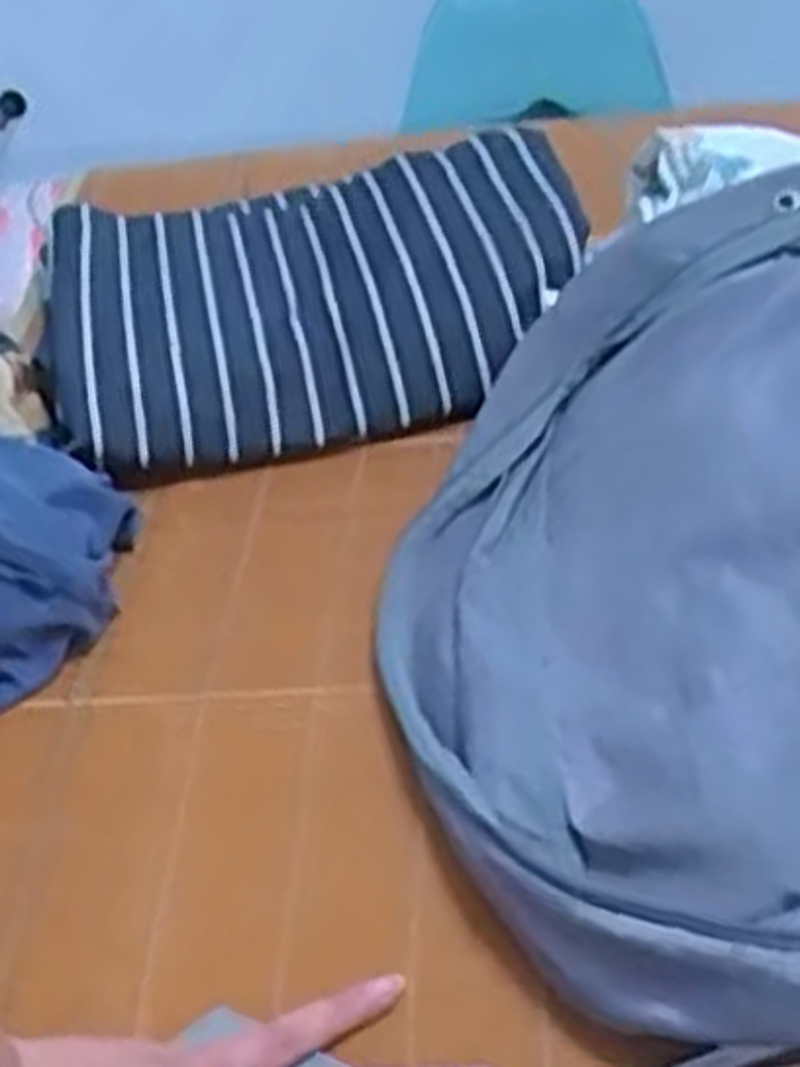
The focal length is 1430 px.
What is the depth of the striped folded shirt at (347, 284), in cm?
85.7
